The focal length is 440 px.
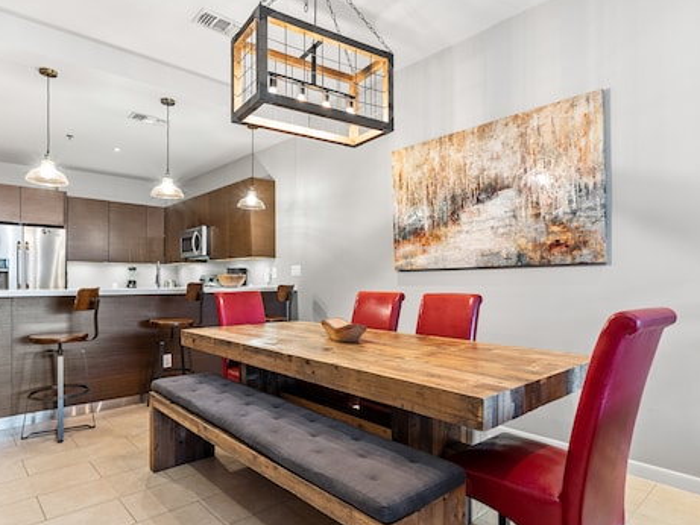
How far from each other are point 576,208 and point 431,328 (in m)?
1.16

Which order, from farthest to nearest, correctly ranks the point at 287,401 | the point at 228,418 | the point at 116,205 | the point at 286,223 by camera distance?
1. the point at 116,205
2. the point at 286,223
3. the point at 287,401
4. the point at 228,418

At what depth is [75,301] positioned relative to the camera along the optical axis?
3472 mm

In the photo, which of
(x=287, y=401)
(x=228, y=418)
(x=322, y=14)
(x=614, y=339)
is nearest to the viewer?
(x=614, y=339)

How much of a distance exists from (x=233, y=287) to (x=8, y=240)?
3.20 m

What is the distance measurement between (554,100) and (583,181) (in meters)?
0.59

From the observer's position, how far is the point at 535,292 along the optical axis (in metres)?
2.99

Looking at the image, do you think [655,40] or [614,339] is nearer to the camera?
[614,339]

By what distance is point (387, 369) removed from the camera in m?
1.51

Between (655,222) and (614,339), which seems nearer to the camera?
(614,339)

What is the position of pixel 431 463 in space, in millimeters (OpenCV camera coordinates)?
(269, 665, 1423)

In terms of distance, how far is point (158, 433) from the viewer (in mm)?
2485

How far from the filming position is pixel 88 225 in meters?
6.36

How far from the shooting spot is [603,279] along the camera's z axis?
2687 millimetres

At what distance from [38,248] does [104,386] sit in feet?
10.7

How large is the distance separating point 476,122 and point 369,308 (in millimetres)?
1609

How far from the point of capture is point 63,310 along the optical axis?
3487 mm

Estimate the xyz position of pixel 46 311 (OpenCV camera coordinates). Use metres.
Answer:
(-2.46, 0.40, 3.41)

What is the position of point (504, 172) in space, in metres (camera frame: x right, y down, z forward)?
(1.07, -0.62, 3.13)

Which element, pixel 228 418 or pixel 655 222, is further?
pixel 655 222

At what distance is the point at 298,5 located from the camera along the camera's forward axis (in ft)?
9.91

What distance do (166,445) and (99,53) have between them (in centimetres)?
299

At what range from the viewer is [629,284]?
2589 mm
